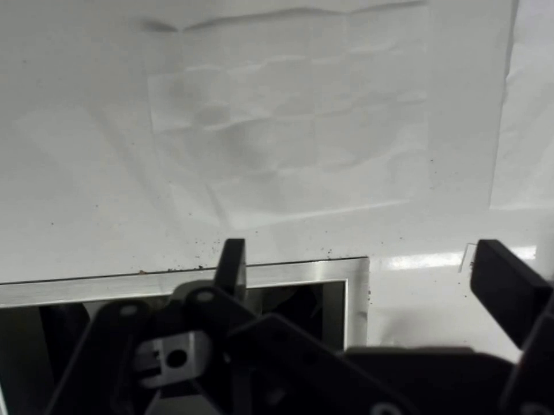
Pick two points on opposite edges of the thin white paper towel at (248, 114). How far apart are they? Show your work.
Actual span: about 17.6 cm
Opposite edges: (152, 116), (425, 112)
Apparent span = sqrt((425 - 152)^2 + (116 - 112)^2) = 273 px
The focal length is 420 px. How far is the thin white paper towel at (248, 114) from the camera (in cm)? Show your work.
Depth = focal length * actual span / apparent span = 420 * 17.6 / 273 = 27.1 cm
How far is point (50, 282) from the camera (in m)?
0.287
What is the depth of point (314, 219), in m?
0.295
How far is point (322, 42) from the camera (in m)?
0.260
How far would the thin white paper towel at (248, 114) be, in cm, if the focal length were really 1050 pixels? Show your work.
Depth = focal length * actual span / apparent span = 1050 * 17.6 / 273 = 67.7 cm
